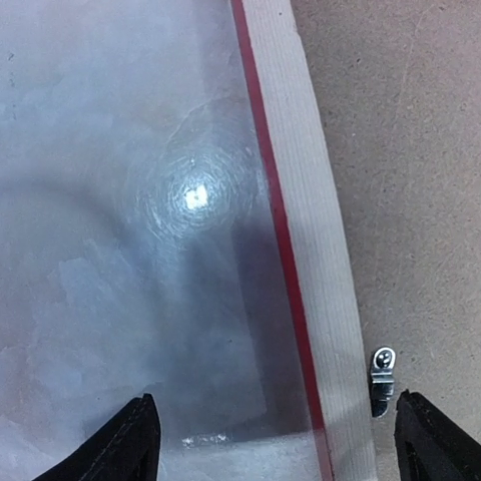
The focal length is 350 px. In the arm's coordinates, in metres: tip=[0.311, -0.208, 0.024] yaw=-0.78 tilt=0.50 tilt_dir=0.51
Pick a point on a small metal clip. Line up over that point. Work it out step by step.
Small metal clip: at (383, 363)
Going straight down, the gripper lands at: (267, 394)
Gap right in the picture ≈ 0.040 m
Gap up in the picture ≈ 0.008 m
Picture right, in the arm's axes = (cos(yaw), sin(yaw)) = (cos(-0.78), sin(-0.78)) = (0.711, -0.703)
Picture up, in the arm's axes = (-sin(yaw), cos(yaw)) = (0.703, 0.711)
Move = gap right × picture right + gap up × picture up = 0.040 × (0.711, -0.703) + 0.008 × (0.703, 0.711) = (0.034, -0.022) m
Target = tip + move = (0.311, -0.208) + (0.034, -0.022) = (0.345, -0.230) m
Length of the move = √(0.034² + (-0.022)²) = 0.040 m
Already lined up (within 0.02 m)? 0.040 ≥ 0.02, so no
